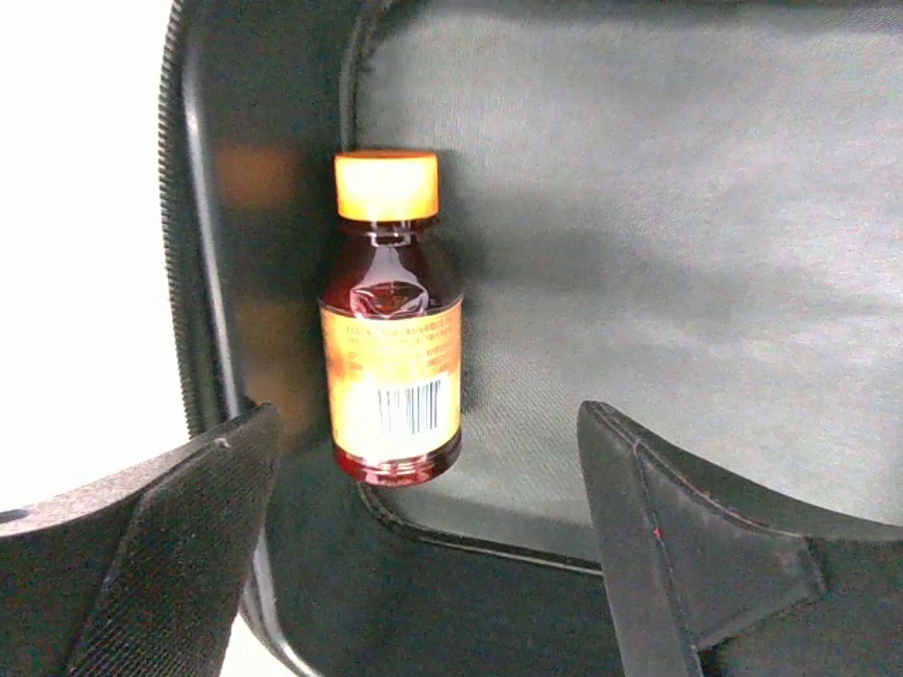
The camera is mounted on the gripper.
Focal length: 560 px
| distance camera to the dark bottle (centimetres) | 15.5 |
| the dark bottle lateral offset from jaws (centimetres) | left by 1.1 |
